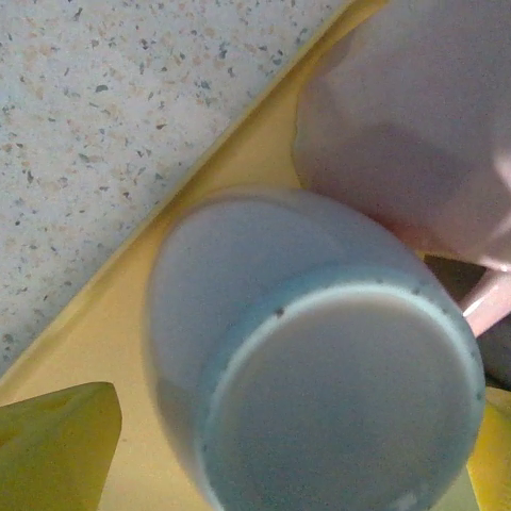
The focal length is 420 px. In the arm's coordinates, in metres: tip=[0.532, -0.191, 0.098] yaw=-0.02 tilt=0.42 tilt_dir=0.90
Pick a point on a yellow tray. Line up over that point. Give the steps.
Yellow tray: pixel (100, 339)
Going straight down, the gripper lands at: (286, 407)
Error right in the picture: about -0.052 m
Error up in the picture: about -0.007 m, after correcting for the viewing angle (in raw pixels, the point is above the landing spot)
Picture right, in the arm's axes = (cos(yaw), sin(yaw)) = (cos(-0.02), sin(-0.02)) = (1.000, -0.020)
Picture up, in the arm's axes = (-sin(yaw), cos(yaw)) = (0.020, 1.000)
Move = error right * picture right + error up * picture up = -0.052 * (1.000, -0.020) + (-0.007) * (0.020, 1.000) = (-0.052, -0.006) m
Target = tip + move = (0.532, -0.191) + (-0.052, -0.006) = (0.480, -0.197) m
Distance to move = sqrt((-0.052)^2 + (-0.006)^2) = 0.052 m
Lined up already (within 0.02 m)? 0.052 >= 0.02, so no
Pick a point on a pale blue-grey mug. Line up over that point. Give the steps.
Pale blue-grey mug: pixel (312, 372)
Going straight down, the gripper lands at: (286, 407)
Error right in the picture: about -0.002 m
Error up in the picture: about 0.019 m
Picture right, in the arm's axes = (cos(yaw), sin(yaw)) = (cos(-0.02), sin(-0.02)) = (1.000, -0.020)
Picture up, in the arm's axes = (-sin(yaw), cos(yaw)) = (0.020, 1.000)
Move = error right * picture right + error up * picture up = -0.002 * (1.000, -0.020) + 0.019 * (0.020, 1.000) = (-0.002, 0.019) m
Target = tip + move = (0.532, -0.191) + (-0.002, 0.019) = (0.530, -0.172) m
Distance to move = sqrt((-0.002)^2 + 0.019^2) = 0.019 m
Lined up already (within 0.02 m)? 0.019 < 0.02, so yes
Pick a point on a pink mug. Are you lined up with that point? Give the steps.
Pink mug: pixel (451, 128)
Going straight down, the gripper lands at: (286, 407)
Error right in the picture: about 0.027 m
Error up in the picture: about 0.059 m
Picture right, in the arm's axes = (cos(yaw), sin(yaw)) = (cos(-0.02), sin(-0.02)) = (1.000, -0.020)
Picture up, in the arm's axes = (-sin(yaw), cos(yaw)) = (0.020, 1.000)
Move = error right * picture right + error up * picture up = 0.027 * (1.000, -0.020) + 0.059 * (0.020, 1.000) = (0.028, 0.058) m
Target = tip + move = (0.532, -0.191) + (0.028, 0.058) = (0.560, -0.133) m
Distance to move = sqrt(0.028^2 + 0.058^2) = 0.064 m
Lined up (within 0.02 m)? 0.064 >= 0.02, so no
